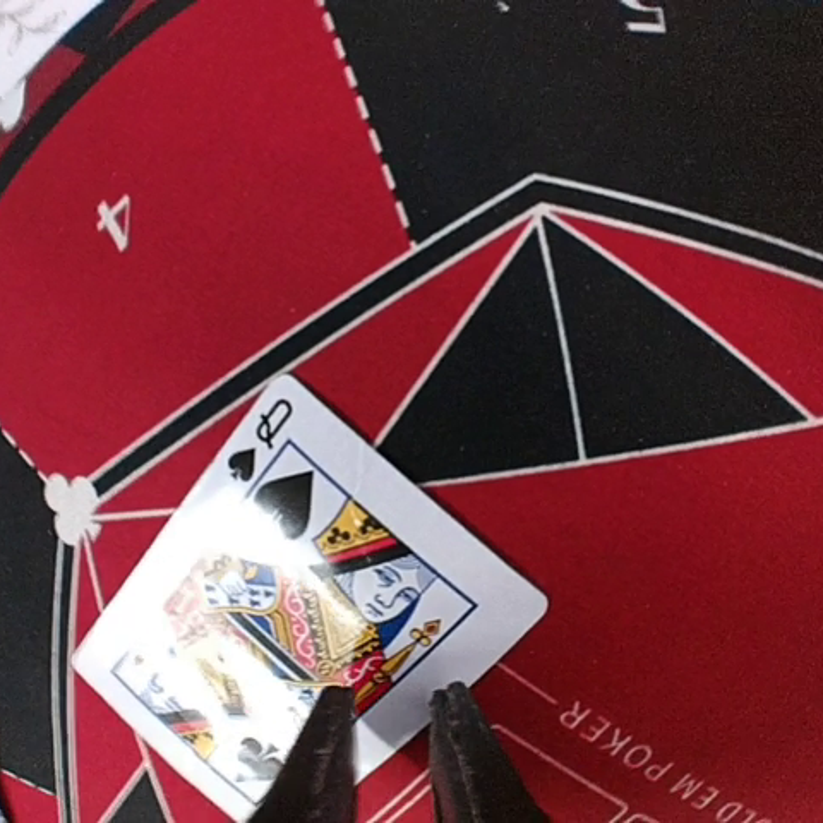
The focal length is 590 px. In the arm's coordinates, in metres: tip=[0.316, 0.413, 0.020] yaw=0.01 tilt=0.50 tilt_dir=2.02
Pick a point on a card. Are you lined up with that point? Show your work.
Card: at (304, 573)
Going straight down, the gripper lands at: (397, 696)
Error right in the picture ≈ -0.016 m
Error up in the picture ≈ 0.023 m
Picture right, in the arm's axes = (cos(yaw), sin(yaw)) = (cos(0.01), sin(0.01)) = (1.000, 0.010)
Picture up, in the arm's axes = (-sin(yaw), cos(yaw)) = (-0.010, 1.000)
Move = error right * picture right + error up * picture up = -0.016 * (1.000, 0.010) + 0.023 * (-0.010, 1.000) = (-0.016, 0.023) m
Goal = tip + move = (0.316, 0.413) + (-0.016, 0.023) = (0.300, 0.436) m
Length of the move = sqrt((-0.016)^2 + 0.023^2) = 0.028 m
Lined up (within 0.02 m)? 0.028 >= 0.02, so no
